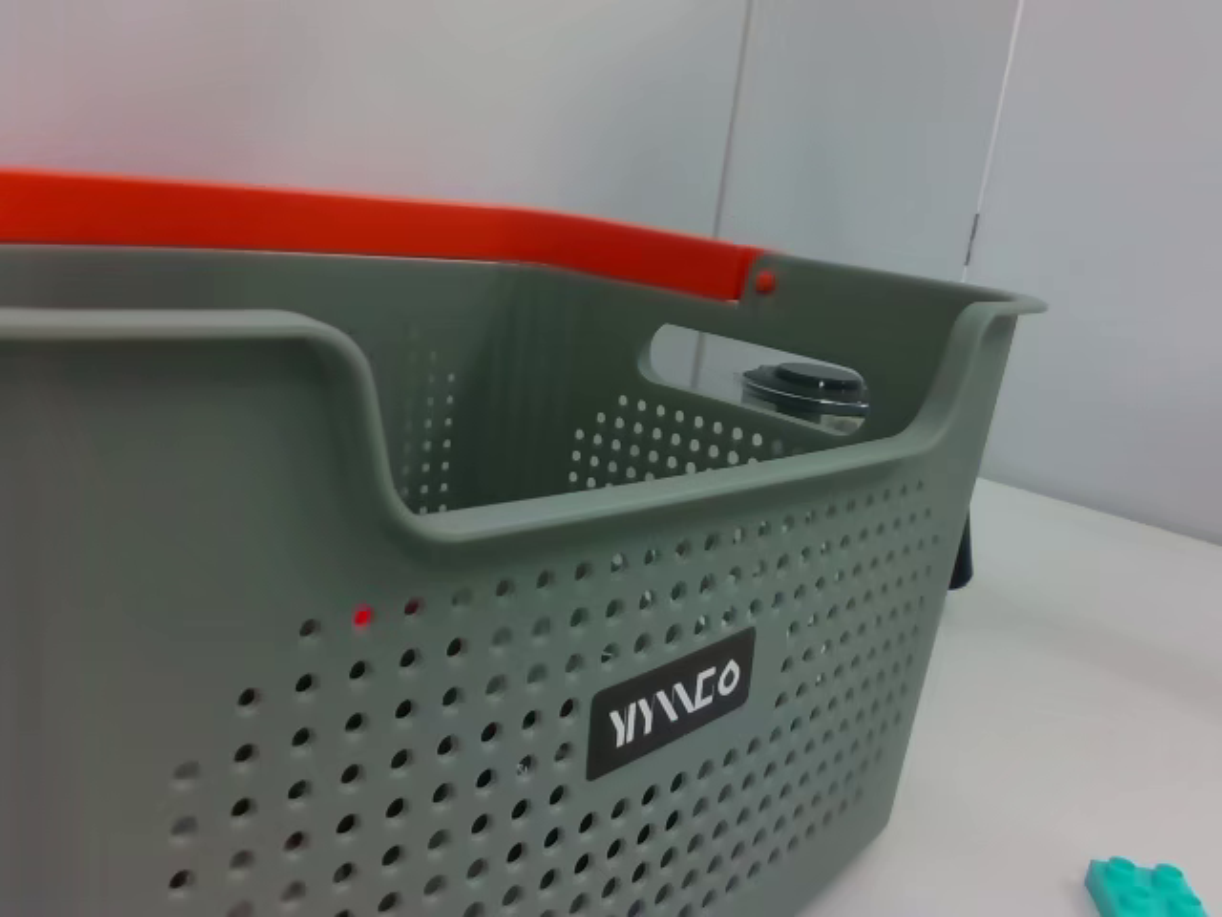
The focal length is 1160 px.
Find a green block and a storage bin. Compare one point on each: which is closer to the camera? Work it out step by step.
Green block: pixel (1127, 889), depth ≈ 38.9 cm
Storage bin: pixel (409, 606), depth ≈ 20.6 cm
Depths: 20.6 < 38.9
Closer to the camera: storage bin
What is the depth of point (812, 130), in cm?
70.7
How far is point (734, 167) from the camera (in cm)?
65.9
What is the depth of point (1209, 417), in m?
0.847
